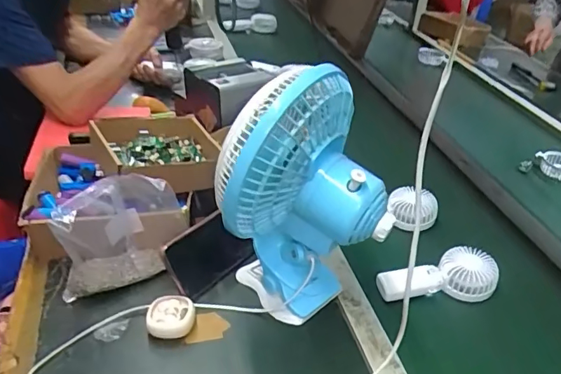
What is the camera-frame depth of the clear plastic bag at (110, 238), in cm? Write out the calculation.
Edge pixels: (62, 247), (184, 211)
Actual span across the line of sight ≈ 16.5 cm
Span in the image = √((184 - 62)² + (247 - 211)²) = 127 px
Focal length ≈ 480 px
Depth = focal length × actual span / span in the image = 480 × 16.5 / 127 = 62.4 cm
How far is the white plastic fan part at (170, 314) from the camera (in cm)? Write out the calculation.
Edge pixels: (145, 317), (195, 317)
Actual span across the line of sight ≈ 6.3 cm
Span in the image = 195 - 145 = 50 px
Depth = focal length × actual span / span in the image = 480 × 6.3 / 50 = 60.5 cm
